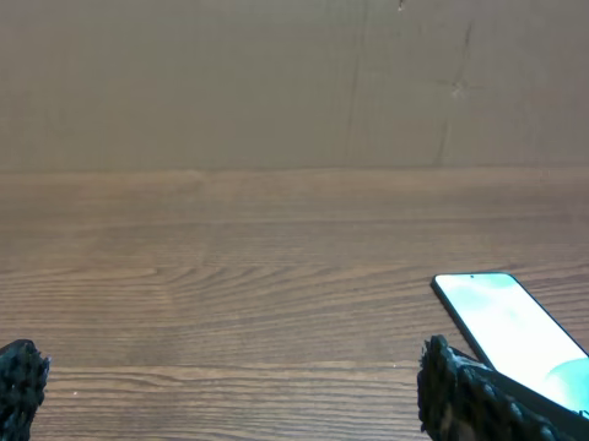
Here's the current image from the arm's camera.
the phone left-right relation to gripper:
right
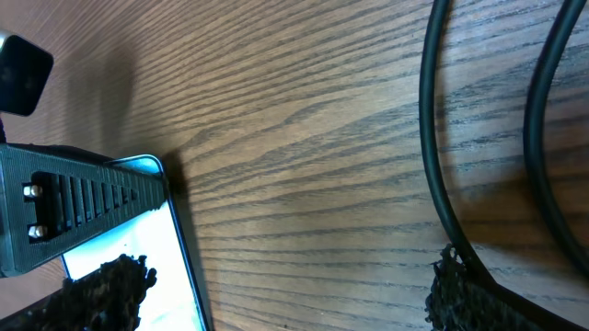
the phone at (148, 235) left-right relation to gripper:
left
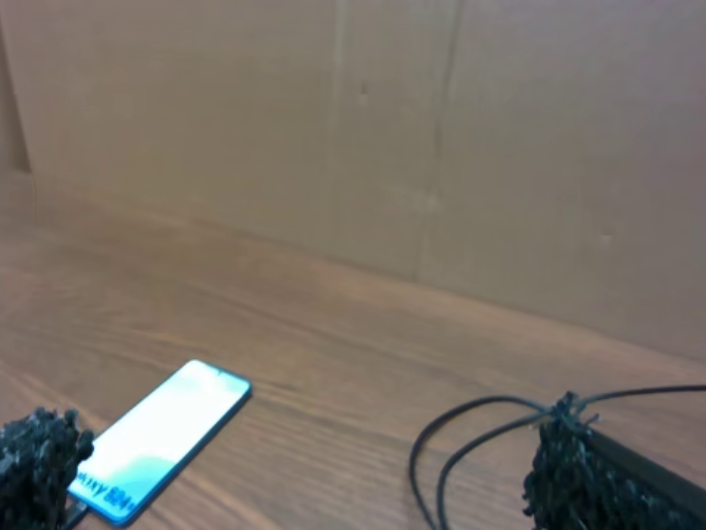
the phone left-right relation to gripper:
left
